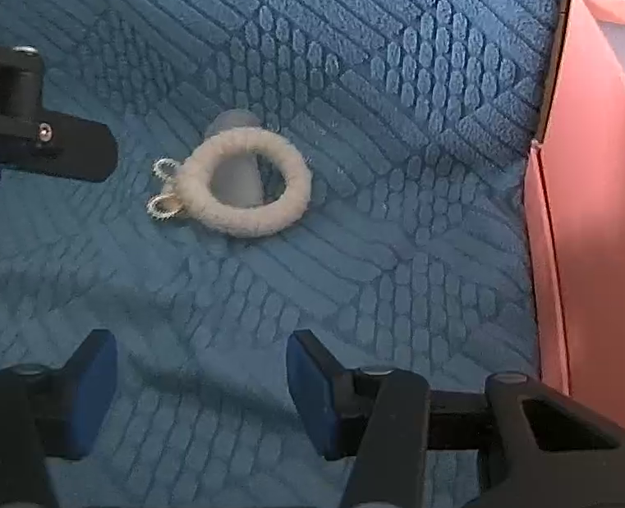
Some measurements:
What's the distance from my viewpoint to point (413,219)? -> 27.8 cm
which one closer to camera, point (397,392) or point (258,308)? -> point (397,392)
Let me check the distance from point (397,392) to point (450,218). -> 19.7 cm
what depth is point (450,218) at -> 27.7 cm
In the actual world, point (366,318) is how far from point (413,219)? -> 7.0 cm
